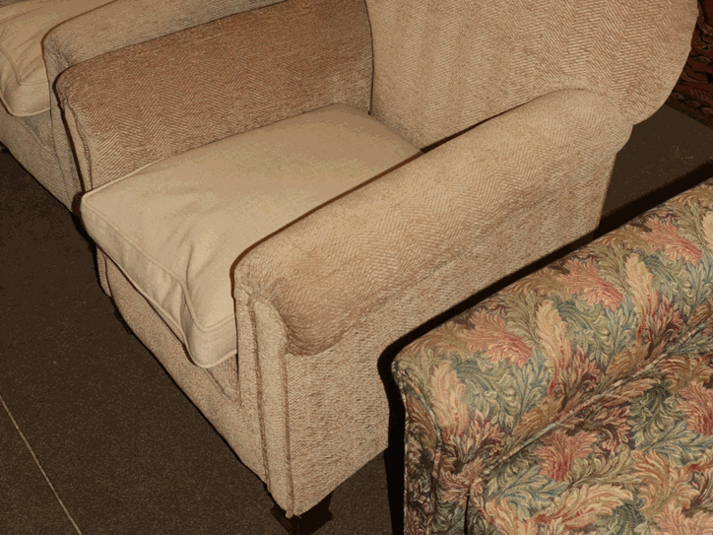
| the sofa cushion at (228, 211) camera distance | 211.7 cm. |
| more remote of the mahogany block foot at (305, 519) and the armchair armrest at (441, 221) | The mahogany block foot. |
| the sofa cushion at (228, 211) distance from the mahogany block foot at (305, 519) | 55.3 cm. |
